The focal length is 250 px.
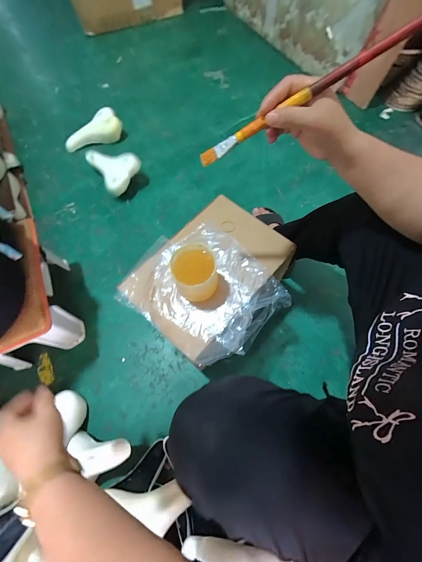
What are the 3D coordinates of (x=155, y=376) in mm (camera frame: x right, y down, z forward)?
(-159, 275, 722)

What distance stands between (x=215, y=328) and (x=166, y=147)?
96.1cm

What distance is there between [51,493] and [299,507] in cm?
25.0

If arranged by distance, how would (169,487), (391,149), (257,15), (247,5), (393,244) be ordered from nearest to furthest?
(391,149) → (393,244) → (169,487) → (257,15) → (247,5)

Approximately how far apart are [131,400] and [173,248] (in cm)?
44.4

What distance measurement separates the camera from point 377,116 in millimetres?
1139

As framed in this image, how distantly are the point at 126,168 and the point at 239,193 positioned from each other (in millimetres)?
433

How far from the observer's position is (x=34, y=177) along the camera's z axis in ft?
3.379

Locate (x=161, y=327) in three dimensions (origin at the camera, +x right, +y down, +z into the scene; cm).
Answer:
(-10.1, 9.5, 51.9)

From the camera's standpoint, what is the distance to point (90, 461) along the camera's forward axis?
54.6 centimetres

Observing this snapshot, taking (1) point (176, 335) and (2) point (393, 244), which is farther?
(1) point (176, 335)

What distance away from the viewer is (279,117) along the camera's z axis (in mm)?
317

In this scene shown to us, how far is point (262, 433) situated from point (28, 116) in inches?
61.40

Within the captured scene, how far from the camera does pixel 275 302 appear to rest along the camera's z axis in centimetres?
54.7

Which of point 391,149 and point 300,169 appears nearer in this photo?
point 391,149

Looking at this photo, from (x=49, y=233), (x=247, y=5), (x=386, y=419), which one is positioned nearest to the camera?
(x=386, y=419)

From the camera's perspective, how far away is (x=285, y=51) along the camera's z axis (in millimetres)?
1387

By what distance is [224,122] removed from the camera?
119.2cm

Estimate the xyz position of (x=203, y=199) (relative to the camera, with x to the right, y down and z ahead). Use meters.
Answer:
(-0.030, -0.324, 1.003)

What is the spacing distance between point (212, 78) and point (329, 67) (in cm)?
58.0

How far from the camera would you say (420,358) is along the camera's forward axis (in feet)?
0.770

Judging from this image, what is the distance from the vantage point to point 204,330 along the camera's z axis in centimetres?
52.5

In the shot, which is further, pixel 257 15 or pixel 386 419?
pixel 257 15
